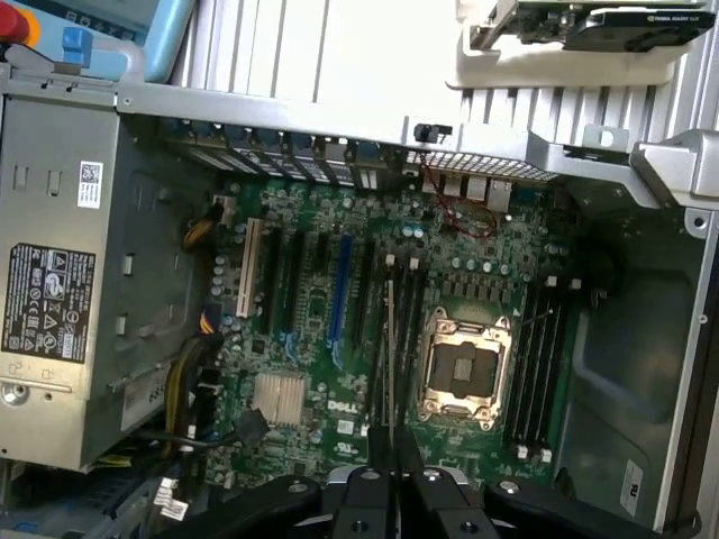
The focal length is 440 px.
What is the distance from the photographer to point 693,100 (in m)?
0.39

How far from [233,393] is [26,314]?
7.39 inches

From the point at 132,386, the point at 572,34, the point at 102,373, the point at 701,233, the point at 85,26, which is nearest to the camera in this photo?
the point at 701,233

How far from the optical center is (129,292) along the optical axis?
28.0 cm

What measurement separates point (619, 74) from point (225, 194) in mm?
363

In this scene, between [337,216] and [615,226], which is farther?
[337,216]

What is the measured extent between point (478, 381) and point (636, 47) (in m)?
0.30

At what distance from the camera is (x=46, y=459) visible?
25.8 centimetres

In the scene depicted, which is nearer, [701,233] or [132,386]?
[701,233]

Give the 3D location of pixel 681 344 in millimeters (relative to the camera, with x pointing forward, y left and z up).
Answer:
(243, -179, -39)

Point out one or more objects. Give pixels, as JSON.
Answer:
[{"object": "ram", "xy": [390, 359]}]

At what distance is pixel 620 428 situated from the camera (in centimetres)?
29.5

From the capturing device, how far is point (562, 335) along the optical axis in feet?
1.25

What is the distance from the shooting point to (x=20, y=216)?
0.816 ft

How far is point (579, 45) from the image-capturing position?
34.9cm

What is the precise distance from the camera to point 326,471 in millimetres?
400

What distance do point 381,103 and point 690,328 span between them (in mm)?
295

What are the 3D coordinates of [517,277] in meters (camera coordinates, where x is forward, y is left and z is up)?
(0.384, -0.138, -0.003)
